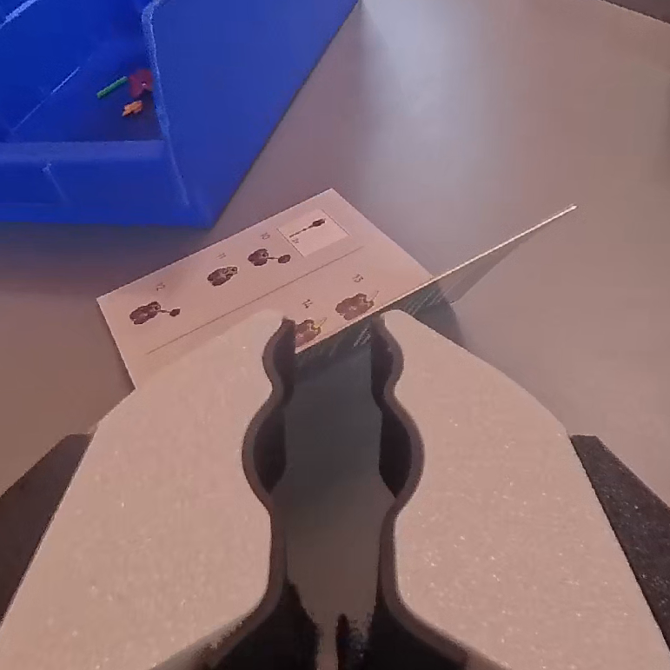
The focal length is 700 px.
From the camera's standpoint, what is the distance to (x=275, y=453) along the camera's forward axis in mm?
104

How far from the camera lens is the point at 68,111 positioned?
457 mm

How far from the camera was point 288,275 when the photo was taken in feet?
0.967

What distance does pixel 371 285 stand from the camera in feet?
0.914

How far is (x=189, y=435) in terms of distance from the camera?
9.4 centimetres

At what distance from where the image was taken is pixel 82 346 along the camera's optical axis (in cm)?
29.5

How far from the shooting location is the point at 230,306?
28.9 cm

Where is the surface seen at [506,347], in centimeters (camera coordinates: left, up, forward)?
(-6.1, -0.5, 24.6)

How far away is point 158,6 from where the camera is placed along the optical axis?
0.858ft

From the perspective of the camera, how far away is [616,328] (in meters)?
0.242
